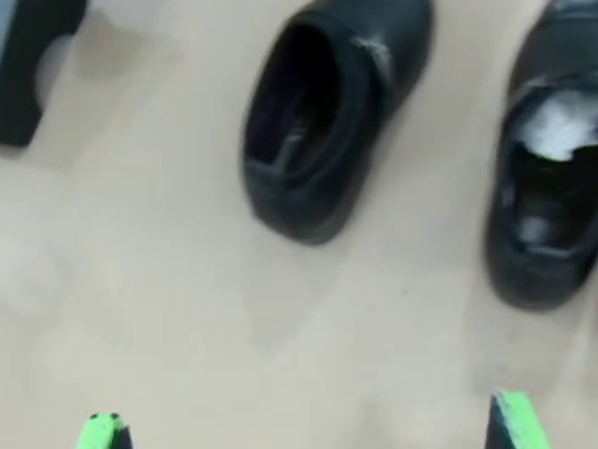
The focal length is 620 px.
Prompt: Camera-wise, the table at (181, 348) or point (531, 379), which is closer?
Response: Point (531, 379).

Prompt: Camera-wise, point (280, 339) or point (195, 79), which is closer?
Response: Point (280, 339).

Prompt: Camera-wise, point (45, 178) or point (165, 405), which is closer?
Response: Point (165, 405).

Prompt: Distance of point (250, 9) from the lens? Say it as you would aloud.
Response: Fifty-two centimetres.

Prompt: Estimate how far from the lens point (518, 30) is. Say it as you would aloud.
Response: Forty-five centimetres.

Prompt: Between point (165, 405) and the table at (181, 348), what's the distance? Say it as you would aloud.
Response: Four centimetres.

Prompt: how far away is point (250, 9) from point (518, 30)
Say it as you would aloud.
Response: Twenty-two centimetres.

